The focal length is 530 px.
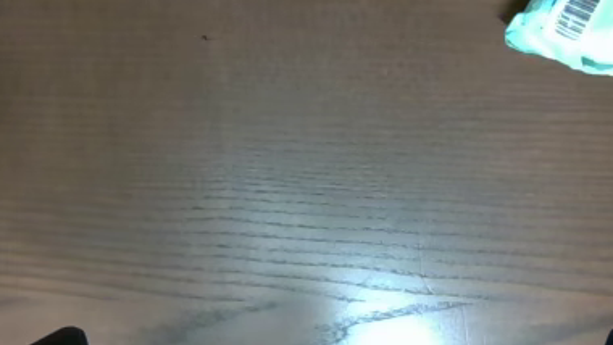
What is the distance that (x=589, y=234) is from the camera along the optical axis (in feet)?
0.878

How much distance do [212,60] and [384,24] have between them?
8.6cm

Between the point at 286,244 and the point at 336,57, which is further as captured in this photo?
the point at 286,244

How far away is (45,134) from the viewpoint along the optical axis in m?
0.278

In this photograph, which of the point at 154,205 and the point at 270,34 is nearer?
the point at 270,34

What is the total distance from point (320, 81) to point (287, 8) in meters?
0.038

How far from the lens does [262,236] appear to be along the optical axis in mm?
283

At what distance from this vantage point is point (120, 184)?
282mm

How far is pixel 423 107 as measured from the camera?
0.259 m

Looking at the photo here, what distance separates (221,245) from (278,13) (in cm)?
12.4

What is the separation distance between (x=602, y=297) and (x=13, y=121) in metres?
0.326

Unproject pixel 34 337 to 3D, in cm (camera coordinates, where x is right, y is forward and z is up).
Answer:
(-15.6, 30.9, -9.5)

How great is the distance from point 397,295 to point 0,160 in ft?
0.731

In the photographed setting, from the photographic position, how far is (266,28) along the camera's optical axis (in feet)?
0.840

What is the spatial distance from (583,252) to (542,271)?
0.023 m

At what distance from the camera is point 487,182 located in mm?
266

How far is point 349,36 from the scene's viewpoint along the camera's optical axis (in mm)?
254

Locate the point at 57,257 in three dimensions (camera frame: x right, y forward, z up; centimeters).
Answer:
(-13.6, 29.5, -4.7)

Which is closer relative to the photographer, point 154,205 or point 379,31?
point 379,31

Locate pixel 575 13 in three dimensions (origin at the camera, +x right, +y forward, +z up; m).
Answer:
(0.113, 0.213, 0.067)

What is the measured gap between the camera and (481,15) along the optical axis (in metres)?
0.246
